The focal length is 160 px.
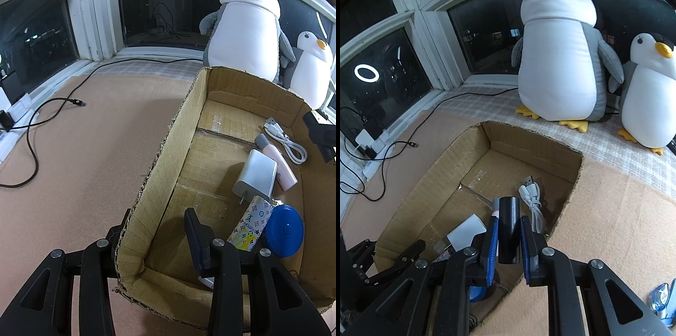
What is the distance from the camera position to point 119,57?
394 mm

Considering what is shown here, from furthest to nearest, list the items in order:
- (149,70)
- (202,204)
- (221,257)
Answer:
1. (149,70)
2. (202,204)
3. (221,257)

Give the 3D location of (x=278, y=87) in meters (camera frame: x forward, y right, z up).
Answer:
(0.168, 0.162, 0.118)

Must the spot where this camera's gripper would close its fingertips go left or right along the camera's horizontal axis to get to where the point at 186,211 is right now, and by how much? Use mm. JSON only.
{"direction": "right", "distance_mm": 19}

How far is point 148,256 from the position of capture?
0.358ft

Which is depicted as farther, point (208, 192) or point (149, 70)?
point (149, 70)

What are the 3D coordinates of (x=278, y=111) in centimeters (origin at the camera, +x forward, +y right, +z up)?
(19.4, 17.4, 8.9)

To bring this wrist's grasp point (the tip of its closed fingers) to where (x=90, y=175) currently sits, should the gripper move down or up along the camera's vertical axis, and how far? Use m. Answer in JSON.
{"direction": "up", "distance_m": 0.030}

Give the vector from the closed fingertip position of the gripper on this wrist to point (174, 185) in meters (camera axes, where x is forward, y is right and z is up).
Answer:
(0.011, 0.012, 0.022)

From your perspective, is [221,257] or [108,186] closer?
[221,257]

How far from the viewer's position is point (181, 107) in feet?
0.389

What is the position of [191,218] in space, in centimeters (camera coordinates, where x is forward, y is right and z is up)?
(10.3, 1.6, -3.4)

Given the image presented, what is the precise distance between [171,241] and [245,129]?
166 mm

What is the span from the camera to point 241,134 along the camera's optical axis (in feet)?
0.602

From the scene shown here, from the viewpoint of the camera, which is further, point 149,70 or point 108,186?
point 149,70

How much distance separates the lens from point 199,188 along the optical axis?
0.469 feet

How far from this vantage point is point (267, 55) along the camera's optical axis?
20.5 cm

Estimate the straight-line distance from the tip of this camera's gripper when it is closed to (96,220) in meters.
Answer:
0.060

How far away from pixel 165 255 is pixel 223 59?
340 millimetres

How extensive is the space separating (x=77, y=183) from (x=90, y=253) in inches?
4.32

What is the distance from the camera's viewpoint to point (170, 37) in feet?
1.175

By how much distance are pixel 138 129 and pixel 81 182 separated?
0.315 feet

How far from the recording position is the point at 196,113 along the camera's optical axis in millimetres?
177

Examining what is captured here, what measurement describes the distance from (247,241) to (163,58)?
458mm

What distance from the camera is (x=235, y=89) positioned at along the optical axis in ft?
0.666

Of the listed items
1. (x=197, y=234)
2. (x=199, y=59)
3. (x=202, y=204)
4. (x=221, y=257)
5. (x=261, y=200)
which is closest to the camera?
(x=221, y=257)

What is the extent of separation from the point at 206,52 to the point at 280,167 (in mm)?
286
